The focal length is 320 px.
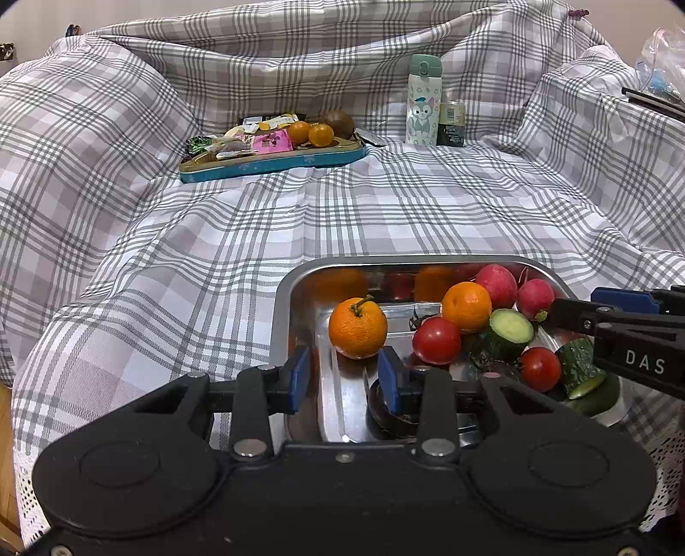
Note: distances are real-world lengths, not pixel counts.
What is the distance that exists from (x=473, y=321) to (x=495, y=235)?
14.1 centimetres

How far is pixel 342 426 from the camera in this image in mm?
184

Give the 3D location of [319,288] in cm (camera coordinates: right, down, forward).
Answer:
(-2.1, 0.9, 25.5)

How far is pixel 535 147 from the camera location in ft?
1.684

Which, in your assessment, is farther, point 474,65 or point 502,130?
point 502,130

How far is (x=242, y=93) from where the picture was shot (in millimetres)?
537

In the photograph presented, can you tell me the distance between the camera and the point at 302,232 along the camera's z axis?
1.044 ft

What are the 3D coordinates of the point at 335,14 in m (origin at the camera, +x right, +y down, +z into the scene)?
(-0.019, -0.497, 0.449)

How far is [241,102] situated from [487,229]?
0.535 meters

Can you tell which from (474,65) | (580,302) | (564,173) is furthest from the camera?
(474,65)

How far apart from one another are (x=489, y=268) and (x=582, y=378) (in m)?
0.121

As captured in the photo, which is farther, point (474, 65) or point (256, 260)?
point (474, 65)

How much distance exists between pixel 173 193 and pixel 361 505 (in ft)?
1.562

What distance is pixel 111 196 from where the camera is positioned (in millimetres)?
351

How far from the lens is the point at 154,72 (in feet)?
1.493

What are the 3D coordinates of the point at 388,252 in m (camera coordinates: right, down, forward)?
(0.040, -0.024, 0.291)

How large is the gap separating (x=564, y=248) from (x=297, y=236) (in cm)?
29.7

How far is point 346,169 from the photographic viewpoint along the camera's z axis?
1.412ft

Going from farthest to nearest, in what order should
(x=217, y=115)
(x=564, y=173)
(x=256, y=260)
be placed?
(x=217, y=115), (x=564, y=173), (x=256, y=260)

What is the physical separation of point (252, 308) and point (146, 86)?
0.521m

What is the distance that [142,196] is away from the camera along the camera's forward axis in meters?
0.400

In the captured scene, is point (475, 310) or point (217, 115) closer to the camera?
point (475, 310)

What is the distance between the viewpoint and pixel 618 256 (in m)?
0.233
